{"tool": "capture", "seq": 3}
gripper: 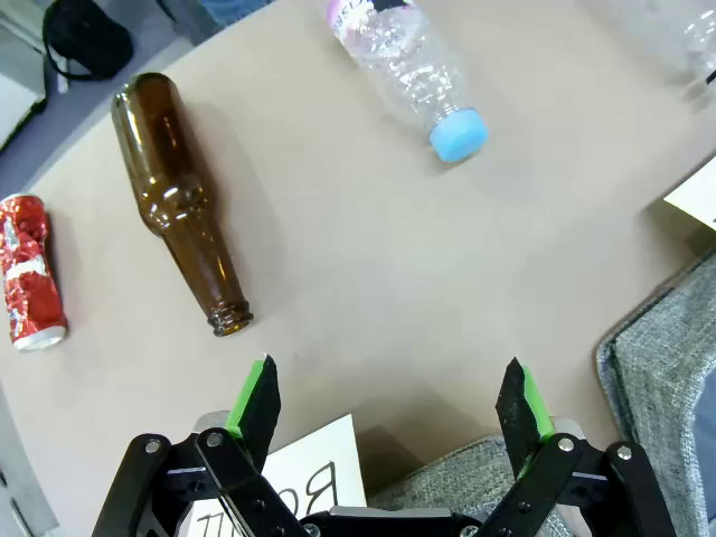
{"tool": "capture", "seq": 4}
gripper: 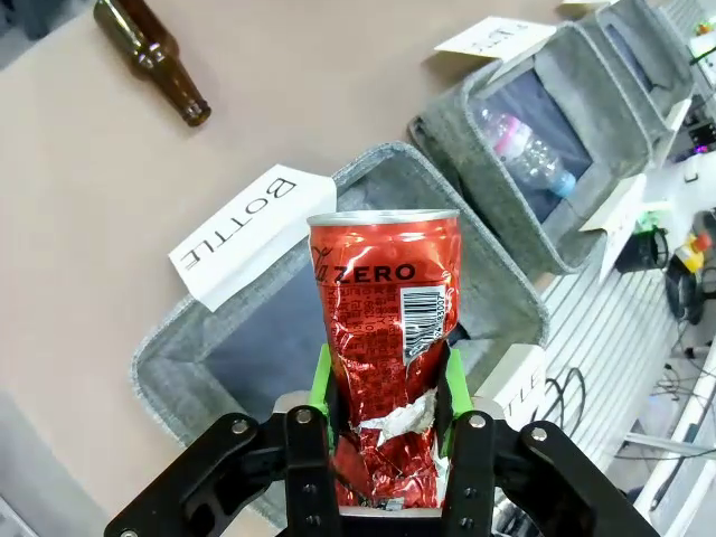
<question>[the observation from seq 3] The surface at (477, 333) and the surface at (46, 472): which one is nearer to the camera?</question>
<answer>the surface at (477, 333)</answer>
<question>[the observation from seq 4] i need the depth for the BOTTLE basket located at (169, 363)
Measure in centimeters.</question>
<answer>31.2 centimeters</answer>
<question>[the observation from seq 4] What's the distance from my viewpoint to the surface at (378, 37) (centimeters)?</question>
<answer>42.2 centimeters</answer>
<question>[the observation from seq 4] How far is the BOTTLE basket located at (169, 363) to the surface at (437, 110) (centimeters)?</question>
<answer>33.7 centimeters</answer>
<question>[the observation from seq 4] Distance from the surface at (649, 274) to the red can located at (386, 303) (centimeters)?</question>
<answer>89.0 centimeters</answer>
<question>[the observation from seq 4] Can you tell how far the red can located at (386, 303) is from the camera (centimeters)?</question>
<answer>12.4 centimeters</answer>
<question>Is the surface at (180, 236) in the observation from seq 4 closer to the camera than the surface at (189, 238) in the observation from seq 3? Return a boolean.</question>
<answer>false</answer>
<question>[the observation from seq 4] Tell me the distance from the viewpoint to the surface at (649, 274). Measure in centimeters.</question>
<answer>74.4 centimeters</answer>
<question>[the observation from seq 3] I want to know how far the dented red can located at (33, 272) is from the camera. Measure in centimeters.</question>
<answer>25.4 centimeters</answer>
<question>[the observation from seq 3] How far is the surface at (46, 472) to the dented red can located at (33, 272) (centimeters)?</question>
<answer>20.1 centimeters</answer>
